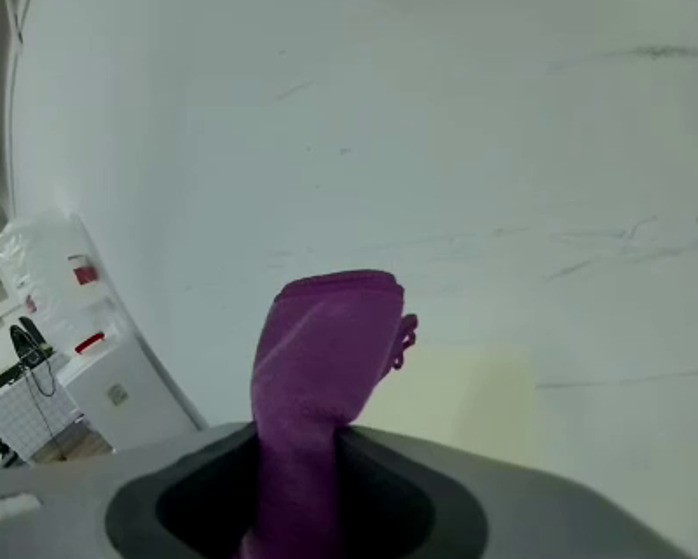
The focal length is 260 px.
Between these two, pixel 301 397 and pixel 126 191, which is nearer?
pixel 301 397

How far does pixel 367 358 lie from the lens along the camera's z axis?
0.109 metres

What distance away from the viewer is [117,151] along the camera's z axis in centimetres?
36.5

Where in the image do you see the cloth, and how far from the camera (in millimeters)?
(332, 336), 109 millimeters

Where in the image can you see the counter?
[515, 100]

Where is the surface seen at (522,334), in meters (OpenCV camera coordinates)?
(0.180, 0.053, 0.255)

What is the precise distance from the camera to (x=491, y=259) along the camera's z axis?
9.47 inches

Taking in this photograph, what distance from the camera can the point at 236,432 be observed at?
0.085 meters

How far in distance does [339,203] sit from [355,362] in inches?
7.93

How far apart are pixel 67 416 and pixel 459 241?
113.52 inches

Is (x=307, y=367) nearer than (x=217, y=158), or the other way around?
(x=307, y=367)

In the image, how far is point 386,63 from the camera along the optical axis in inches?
7.82

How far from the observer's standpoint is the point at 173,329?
1.827 feet

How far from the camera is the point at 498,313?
10.13 inches

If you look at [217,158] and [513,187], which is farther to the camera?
[217,158]

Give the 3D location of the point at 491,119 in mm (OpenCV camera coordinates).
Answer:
(119, -128, 193)

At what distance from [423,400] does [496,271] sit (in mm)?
182

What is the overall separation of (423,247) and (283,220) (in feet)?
0.529

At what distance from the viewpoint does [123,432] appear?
0.577 metres
